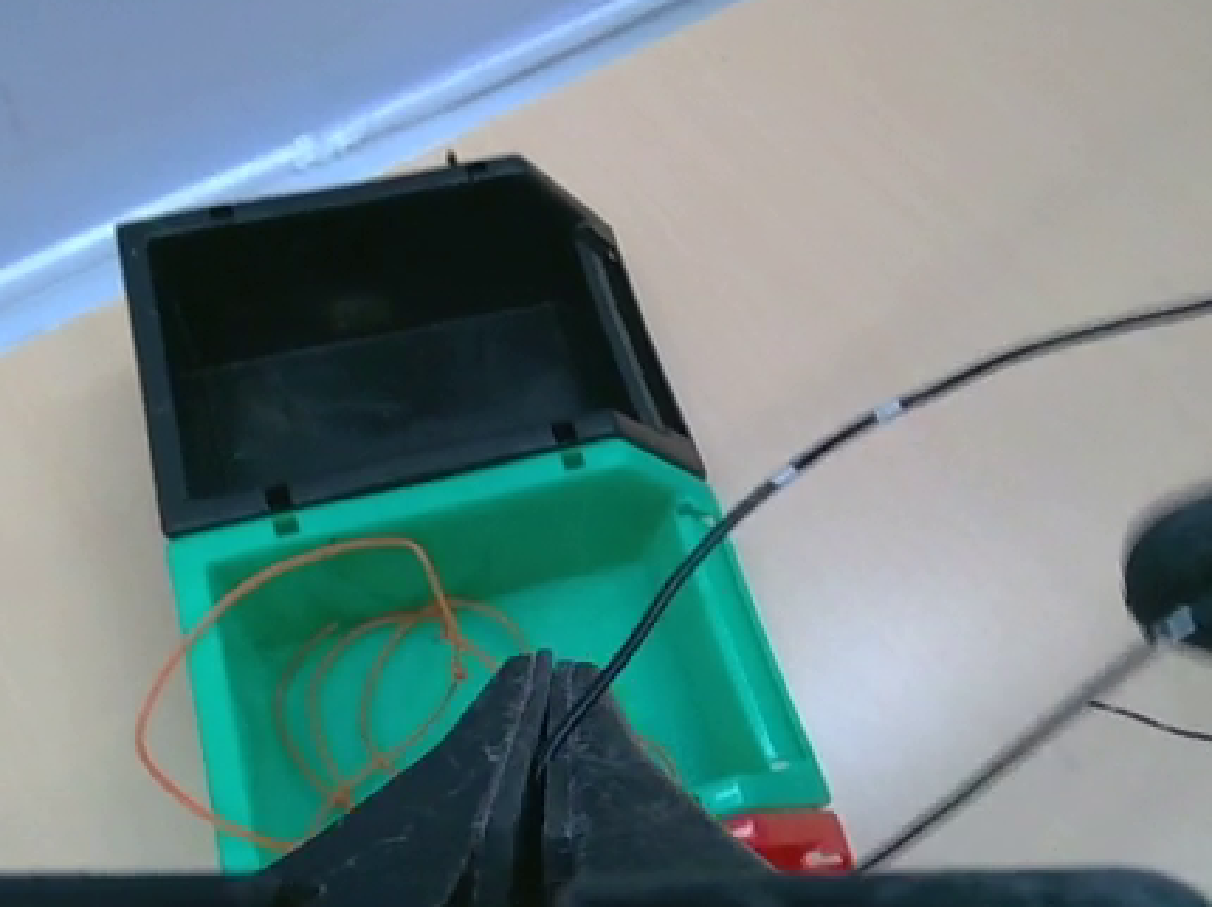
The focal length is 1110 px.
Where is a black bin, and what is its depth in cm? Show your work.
Location: (427, 325)
Edge pixels: (141, 372), (639, 310)
Span in the image = √((639 − 141)² + (372 − 310)²) = 502 px
Actual span ≈ 18.0 cm
Distance = focal length × actual span ÷ span in the image = 1110 × 18.0 ÷ 502 = 39.8 cm
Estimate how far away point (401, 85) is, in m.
0.50
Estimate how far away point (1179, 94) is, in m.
0.54
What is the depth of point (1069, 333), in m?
0.47
